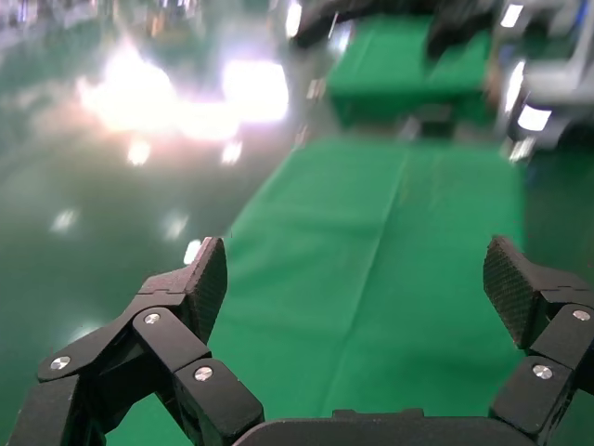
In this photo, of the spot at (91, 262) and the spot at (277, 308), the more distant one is the spot at (91, 262).
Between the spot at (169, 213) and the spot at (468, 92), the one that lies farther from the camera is the spot at (169, 213).
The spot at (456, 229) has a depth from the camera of 0.76 m.
